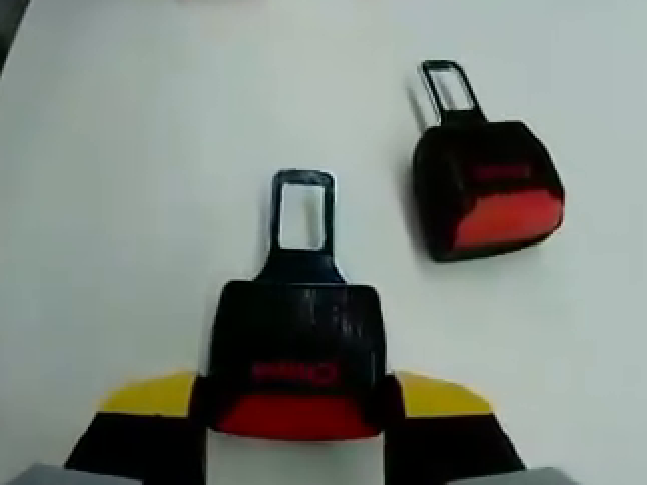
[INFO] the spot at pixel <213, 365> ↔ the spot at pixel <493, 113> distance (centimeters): 16
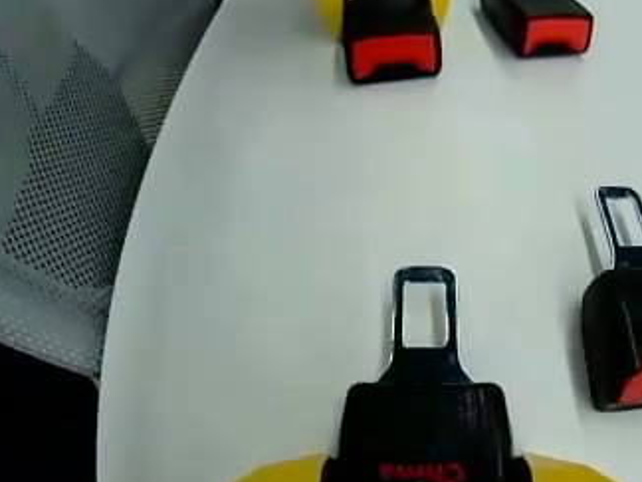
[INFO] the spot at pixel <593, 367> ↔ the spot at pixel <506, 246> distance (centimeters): 6
